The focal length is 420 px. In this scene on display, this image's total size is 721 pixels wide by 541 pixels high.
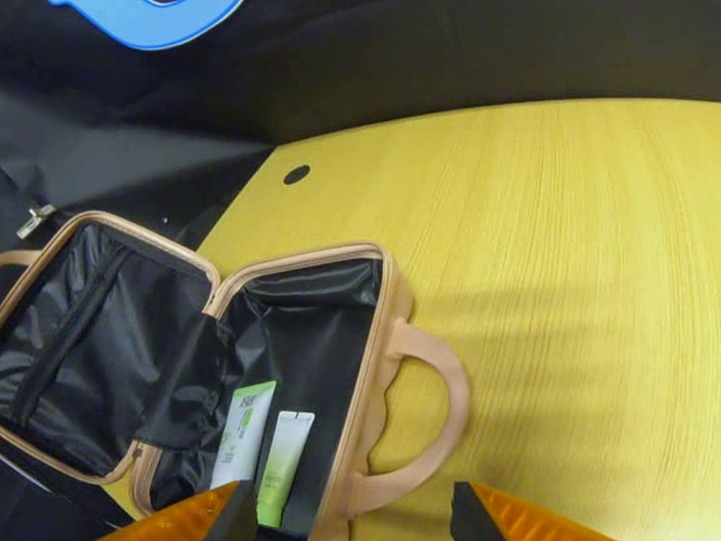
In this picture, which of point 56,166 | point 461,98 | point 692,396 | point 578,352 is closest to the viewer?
point 692,396

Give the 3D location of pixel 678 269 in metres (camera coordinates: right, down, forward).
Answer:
(0.283, -0.011, 0.285)

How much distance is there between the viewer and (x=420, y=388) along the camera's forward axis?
336mm

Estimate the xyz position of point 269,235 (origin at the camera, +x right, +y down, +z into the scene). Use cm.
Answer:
(-14.4, -6.5, 64.3)

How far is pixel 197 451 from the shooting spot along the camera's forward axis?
0.360m

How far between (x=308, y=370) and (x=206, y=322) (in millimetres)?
138

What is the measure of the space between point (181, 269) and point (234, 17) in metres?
0.434

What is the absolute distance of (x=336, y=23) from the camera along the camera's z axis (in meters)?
0.480

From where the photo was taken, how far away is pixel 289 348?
44.0cm

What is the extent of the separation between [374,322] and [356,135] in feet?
1.770

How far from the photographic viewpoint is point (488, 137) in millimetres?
558

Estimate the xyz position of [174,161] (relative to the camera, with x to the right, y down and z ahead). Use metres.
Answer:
(-0.430, -0.302, 0.865)

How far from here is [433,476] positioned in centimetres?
27.2

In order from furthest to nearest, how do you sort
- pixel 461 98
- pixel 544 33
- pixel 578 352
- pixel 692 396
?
1. pixel 461 98
2. pixel 544 33
3. pixel 578 352
4. pixel 692 396

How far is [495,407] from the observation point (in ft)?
0.958

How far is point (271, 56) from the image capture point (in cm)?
56.6

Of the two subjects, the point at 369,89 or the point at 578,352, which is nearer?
the point at 578,352

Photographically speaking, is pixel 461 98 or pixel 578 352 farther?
pixel 461 98

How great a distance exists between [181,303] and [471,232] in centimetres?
36.7

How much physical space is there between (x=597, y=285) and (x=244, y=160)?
808 millimetres

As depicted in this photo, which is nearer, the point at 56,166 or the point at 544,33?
the point at 544,33

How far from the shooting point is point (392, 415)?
0.328 metres

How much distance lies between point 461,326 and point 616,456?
0.628 ft
